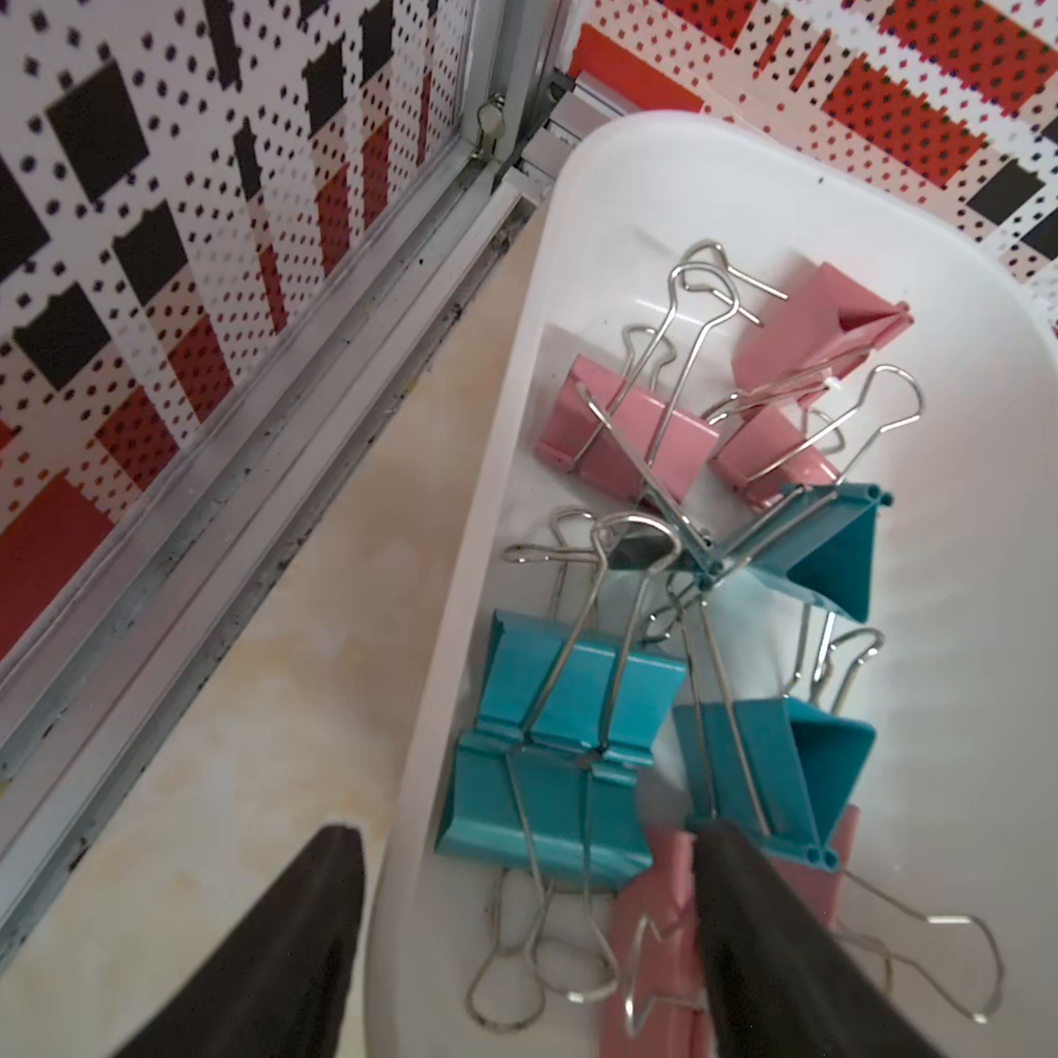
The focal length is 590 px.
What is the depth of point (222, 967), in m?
0.065
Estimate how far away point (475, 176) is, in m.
0.280
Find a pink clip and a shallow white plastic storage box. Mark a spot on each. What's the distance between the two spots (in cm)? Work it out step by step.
Pink clip: at (834, 321), depth ≈ 19.0 cm
Shallow white plastic storage box: at (999, 795), depth ≈ 15.8 cm
Difference in the image plane ≈ 13.2 cm
Depth difference = 19.0 - 15.8 = 3.2 cm
Distance = √(difference in the image plane² + depth difference²) = √(13.2² + 3.2²) = 13.6 cm
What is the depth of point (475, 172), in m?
0.280
